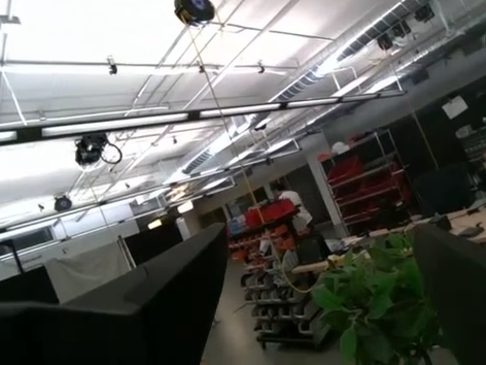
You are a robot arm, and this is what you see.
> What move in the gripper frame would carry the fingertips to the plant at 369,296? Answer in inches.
3.0 inches right, 7.7 inches down, 8.5 inches forward
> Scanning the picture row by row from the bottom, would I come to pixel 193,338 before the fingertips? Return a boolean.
true
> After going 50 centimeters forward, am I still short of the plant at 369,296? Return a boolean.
false
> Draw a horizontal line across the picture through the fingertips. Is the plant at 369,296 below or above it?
below
